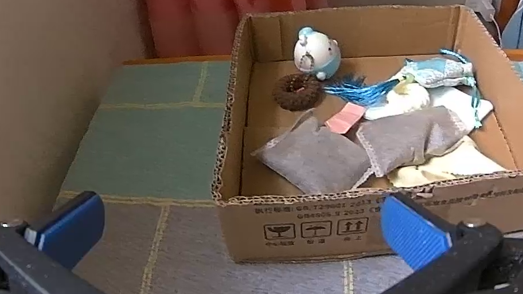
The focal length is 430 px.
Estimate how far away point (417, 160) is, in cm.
31.8
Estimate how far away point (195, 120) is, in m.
0.432
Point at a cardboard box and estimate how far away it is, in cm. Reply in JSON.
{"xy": [269, 220], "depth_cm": 26.3}
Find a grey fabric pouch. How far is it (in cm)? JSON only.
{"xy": [320, 161], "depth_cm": 32.8}
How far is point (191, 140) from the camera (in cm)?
41.0
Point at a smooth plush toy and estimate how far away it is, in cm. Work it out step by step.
Location: (316, 55)
Opposite edges: (295, 45), (339, 64)
Size in the image = sqrt((339 - 295)^2 + (64 - 45)^2) = 48 px
Real size ≈ 4.8 cm
Depth = focal length * real size / size in the image = 430 * 4.8 / 48 = 43.0 cm
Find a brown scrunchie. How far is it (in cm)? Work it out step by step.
Location: (297, 91)
Opposite edges: (273, 91), (322, 91)
Size in the image = 322 - 273 = 49 px
Real size ≈ 4.7 cm
Depth = focal length * real size / size in the image = 430 * 4.7 / 49 = 41.2 cm
